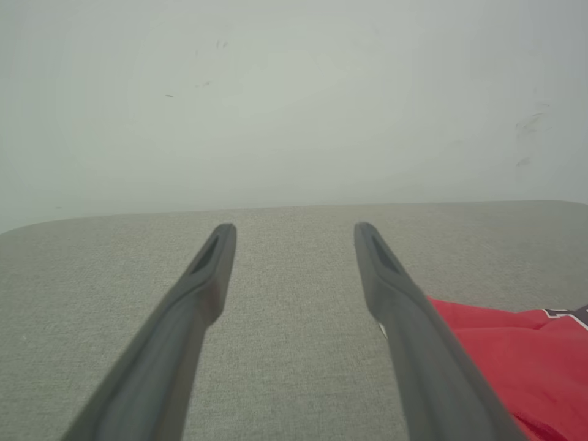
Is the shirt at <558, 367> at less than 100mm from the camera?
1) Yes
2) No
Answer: 2) No
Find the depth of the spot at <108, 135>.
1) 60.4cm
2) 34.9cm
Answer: 1) 60.4cm
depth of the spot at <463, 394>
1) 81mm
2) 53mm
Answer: 2) 53mm
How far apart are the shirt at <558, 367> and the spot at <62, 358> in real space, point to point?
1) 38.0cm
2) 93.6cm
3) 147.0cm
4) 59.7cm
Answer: 1) 38.0cm
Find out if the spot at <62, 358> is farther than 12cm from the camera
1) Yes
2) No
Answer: 1) Yes
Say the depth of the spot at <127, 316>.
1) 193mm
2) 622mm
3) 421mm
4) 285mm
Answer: 4) 285mm
